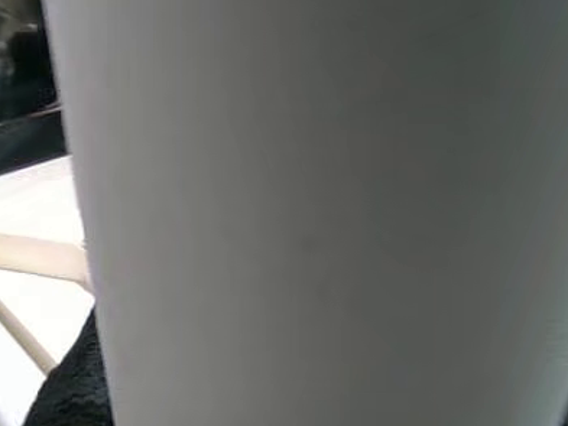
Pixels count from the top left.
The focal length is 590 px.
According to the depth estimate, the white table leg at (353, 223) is 0.05m from the camera.
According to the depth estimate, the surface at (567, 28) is 0.04m from the camera.
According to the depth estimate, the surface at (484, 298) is 0.05m from the camera.
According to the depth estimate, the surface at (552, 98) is 0.04m from the camera.
